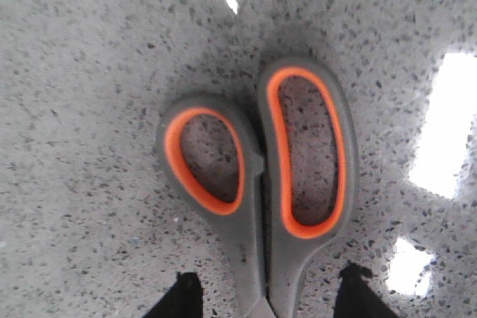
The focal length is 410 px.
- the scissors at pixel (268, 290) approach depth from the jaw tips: 4.4 cm
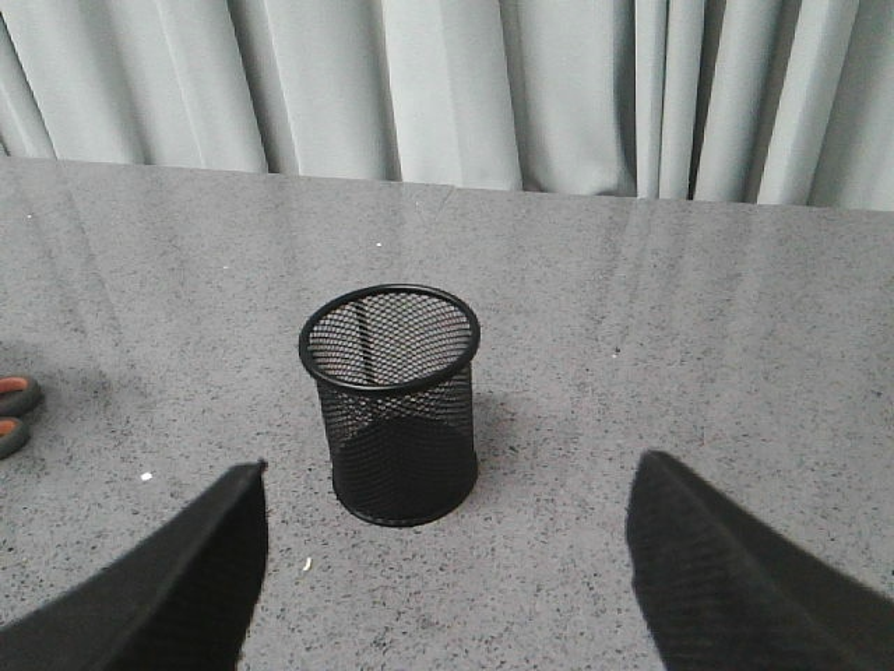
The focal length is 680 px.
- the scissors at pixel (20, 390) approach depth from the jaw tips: 31.3 cm
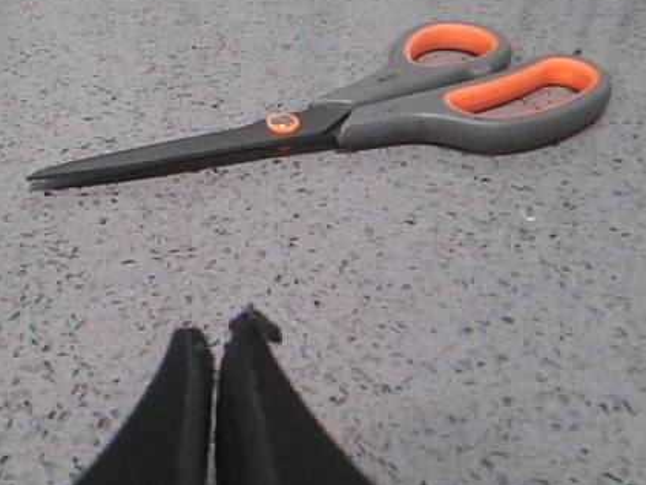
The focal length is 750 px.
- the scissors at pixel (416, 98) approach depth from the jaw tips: 14.4 cm
